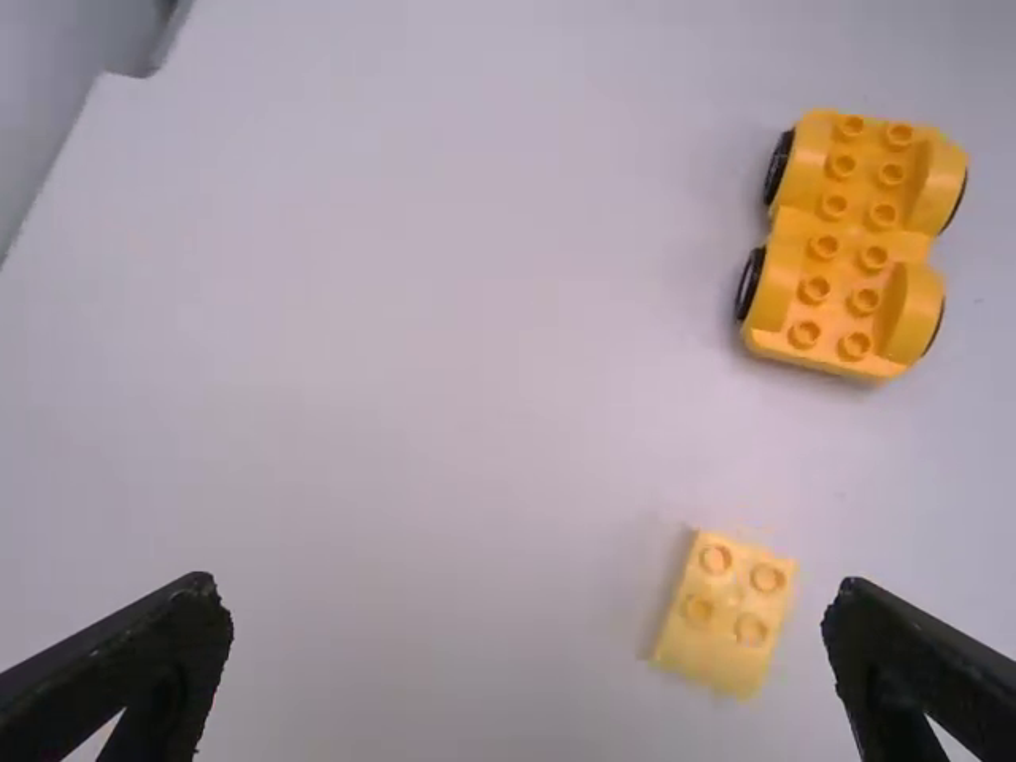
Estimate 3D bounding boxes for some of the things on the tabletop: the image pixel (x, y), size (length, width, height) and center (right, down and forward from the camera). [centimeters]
yellow toy block: [731, 602]; [4.5, 3.3, 2.1]; [6.8, 7.4, 19.6] cm
yellow toy block: [842, 281]; [9.6, 6.0, 3.1]; [11.7, -4.9, 21.4] cm

